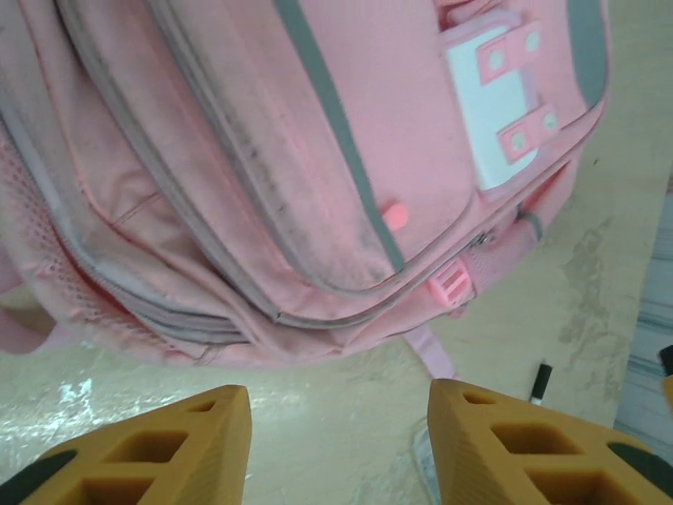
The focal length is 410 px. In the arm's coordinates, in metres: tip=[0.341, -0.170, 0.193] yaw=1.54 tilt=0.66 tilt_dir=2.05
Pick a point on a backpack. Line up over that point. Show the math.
Backpack: pixel (260, 183)
Going straight down, the gripper lands at: (200, 298)
Gap right in the picture ~ 0.025 m
Gap up in the picture ~ 0.052 m
Picture right, in the arm's axes = (cos(yaw), sin(yaw)) = (cos(1.54), sin(1.54)) = (0.031, 1.000)
Picture up, in the arm's axes = (-sin(yaw), cos(yaw)) = (-1.000, 0.031)
Move = gap right * picture right + gap up * picture up = 0.025 * (0.031, 1.000) + 0.052 * (-1.000, 0.031) = (-0.051, 0.027) m
Goal = tip + move = (0.341, -0.170) + (-0.051, 0.027) = (0.290, -0.143) m
Length of the move = sqrt((-0.051)**2 + 0.027**2) = 0.058 m
Lined up before the move (within 0.02 m)? 0.058 >= 0.02, so no
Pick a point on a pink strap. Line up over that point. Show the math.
Pink strap: pixel (422, 339)
Going straight down, the gripper lands at: (200, 298)
Gap right in the picture ~ 0.212 m
Gap up in the picture ~ -0.085 m
Picture right, in the arm's axes = (cos(yaw), sin(yaw)) = (cos(1.54), sin(1.54)) = (0.031, 1.000)
Picture up, in the arm's axes = (-sin(yaw), cos(yaw)) = (-1.000, 0.031)
Move = gap right * picture right + gap up * picture up = 0.212 * (0.031, 1.000) + (-0.085) * (-1.000, 0.031) = (0.092, 0.209) m
Goal = tip + move = (0.341, -0.170) + (0.092, 0.209) = (0.433, 0.039) m
Length of the move = sqrt(0.092**2 + 0.209**2) = 0.228 m
Lined up before the move (within 0.02 m)? 0.228 >= 0.02, so no
